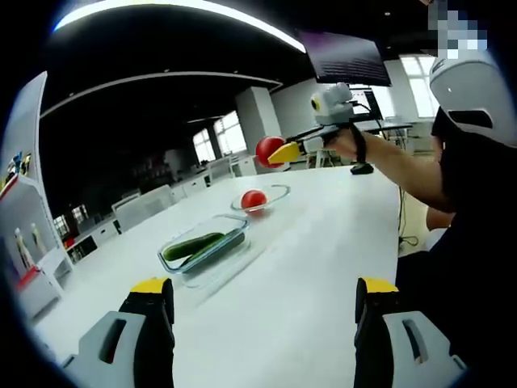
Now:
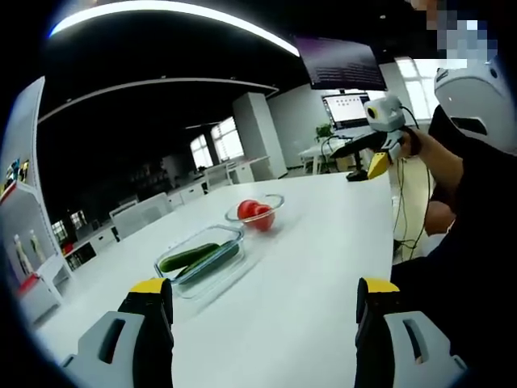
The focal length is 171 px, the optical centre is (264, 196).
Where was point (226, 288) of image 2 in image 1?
[231, 276]
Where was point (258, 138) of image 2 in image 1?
[261, 132]
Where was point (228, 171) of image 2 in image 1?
[231, 165]
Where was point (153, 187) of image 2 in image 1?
[155, 181]
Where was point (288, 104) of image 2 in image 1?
[292, 98]
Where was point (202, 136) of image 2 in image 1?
[205, 130]
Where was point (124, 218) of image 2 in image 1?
[127, 211]
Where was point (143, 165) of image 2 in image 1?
[145, 159]
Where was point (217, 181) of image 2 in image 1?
[220, 174]
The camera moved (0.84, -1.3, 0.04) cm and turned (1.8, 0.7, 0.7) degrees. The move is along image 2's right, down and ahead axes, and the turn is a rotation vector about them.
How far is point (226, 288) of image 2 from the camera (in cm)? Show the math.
In image 1: (231, 276)
Lens distortion: too large to triangulate
Depth by eye ≈ 27.2 cm
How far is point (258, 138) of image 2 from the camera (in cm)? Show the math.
In image 1: (261, 132)
Lens distortion: small
Without the rotation = (261, 132) rotated by (-1.8, -0.7, -0.7) degrees = (258, 138)
Parallax in x = 258 − 258 = 0 px, too small to triangulate
Depth by eye ≈ 430.1 cm
